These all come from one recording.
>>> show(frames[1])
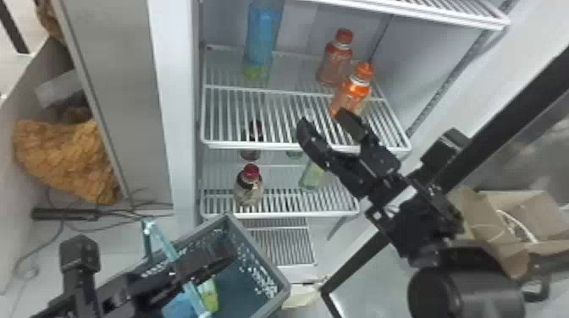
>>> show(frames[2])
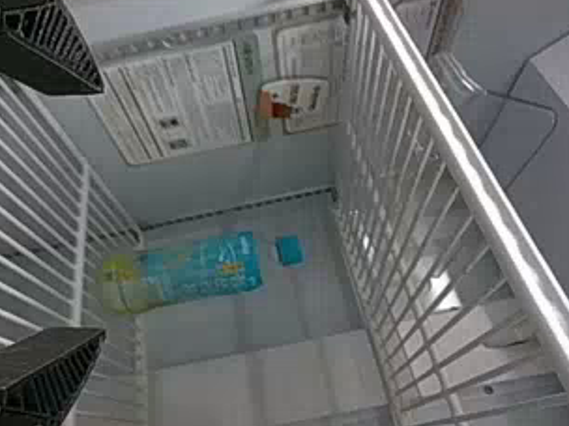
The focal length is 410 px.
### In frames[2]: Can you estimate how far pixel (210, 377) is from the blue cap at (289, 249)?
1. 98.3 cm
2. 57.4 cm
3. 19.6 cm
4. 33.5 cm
3.

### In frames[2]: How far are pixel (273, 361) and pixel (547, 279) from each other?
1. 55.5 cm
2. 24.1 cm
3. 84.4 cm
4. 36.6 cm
4.

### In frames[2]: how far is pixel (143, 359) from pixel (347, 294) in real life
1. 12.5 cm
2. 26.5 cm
2.

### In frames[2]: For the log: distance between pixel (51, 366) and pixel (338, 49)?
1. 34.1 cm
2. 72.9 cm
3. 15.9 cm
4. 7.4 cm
1.

